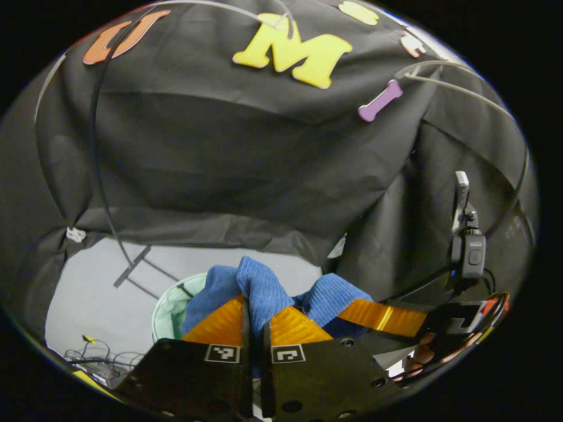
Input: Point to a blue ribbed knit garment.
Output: (260, 290)
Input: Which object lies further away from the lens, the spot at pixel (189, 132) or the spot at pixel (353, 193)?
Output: The spot at pixel (353, 193) is deeper.
